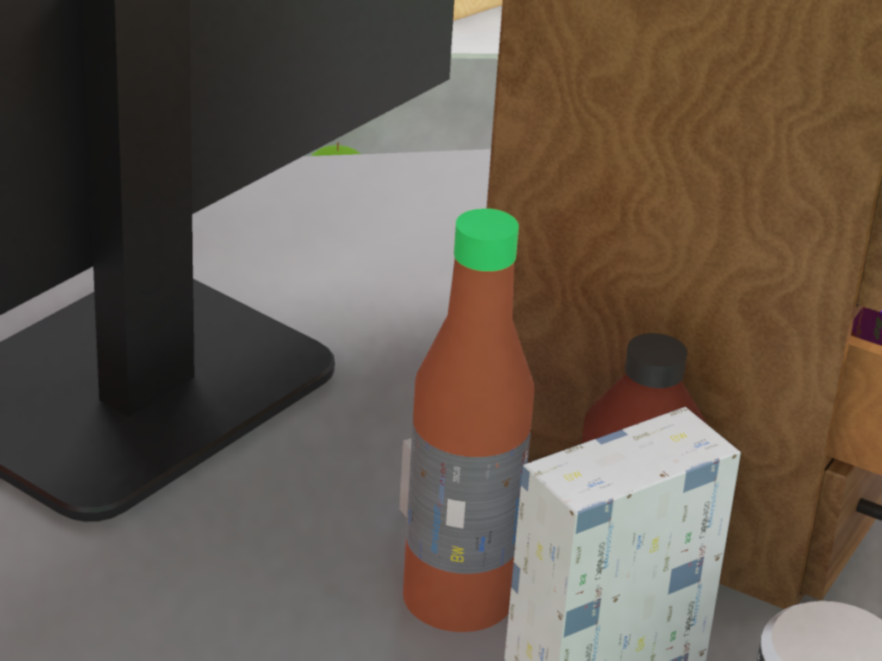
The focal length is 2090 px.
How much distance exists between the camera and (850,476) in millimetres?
1082

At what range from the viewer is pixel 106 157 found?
1134 millimetres

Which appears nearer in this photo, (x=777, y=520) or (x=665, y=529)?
(x=665, y=529)

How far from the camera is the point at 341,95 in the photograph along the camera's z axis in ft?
4.312

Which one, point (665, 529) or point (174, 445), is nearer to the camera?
point (665, 529)

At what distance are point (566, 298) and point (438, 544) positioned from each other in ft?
0.484

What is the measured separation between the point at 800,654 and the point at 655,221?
24.5 cm

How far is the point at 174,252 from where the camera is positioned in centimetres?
119.6

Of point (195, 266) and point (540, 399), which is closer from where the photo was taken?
point (540, 399)

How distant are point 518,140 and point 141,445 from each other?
29.6 cm

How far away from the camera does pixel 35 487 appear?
1163 mm

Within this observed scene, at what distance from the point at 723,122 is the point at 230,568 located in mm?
361

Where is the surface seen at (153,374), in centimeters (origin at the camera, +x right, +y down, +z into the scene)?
(-16.9, 2.6, 122.5)

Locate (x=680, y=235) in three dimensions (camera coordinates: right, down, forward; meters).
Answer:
(0.120, -0.048, 1.047)

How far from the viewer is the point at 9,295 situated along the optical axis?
1.138 m

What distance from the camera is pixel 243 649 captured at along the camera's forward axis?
3.529ft

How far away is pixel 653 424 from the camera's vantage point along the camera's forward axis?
0.947m
